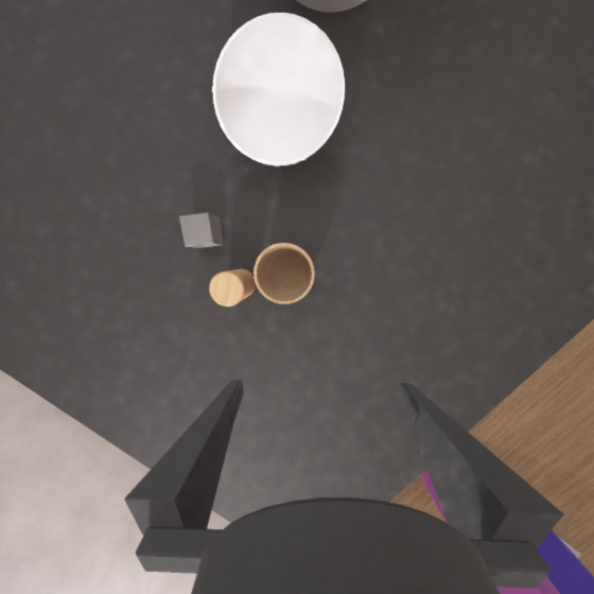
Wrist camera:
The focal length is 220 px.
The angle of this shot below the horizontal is 80°.
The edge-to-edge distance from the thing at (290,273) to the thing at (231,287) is 1.4 cm.
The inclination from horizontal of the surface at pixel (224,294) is 0°.
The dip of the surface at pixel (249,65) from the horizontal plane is 50°.
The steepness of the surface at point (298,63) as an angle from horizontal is 43°.
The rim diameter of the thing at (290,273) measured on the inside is 6.3 cm.
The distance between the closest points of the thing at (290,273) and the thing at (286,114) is 8.6 cm.
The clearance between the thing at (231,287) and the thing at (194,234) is 3.8 cm.
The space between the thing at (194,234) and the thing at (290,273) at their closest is 6.2 cm.
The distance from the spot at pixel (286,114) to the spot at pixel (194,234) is 18.7 cm.
